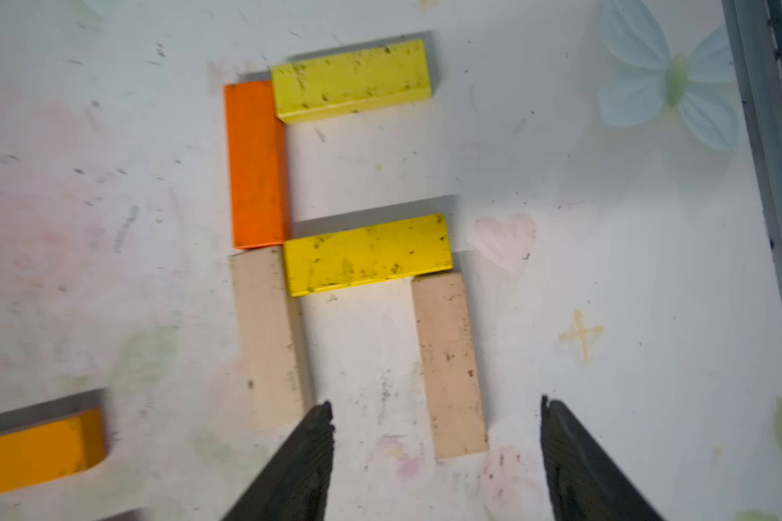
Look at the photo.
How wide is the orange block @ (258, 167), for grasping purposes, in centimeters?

about 3.2 cm

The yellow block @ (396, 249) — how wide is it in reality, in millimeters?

about 28 mm

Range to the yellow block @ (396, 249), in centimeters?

about 19.8 cm

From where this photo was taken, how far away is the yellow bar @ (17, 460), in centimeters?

about 19.3 cm

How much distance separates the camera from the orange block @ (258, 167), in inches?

about 8.0 in

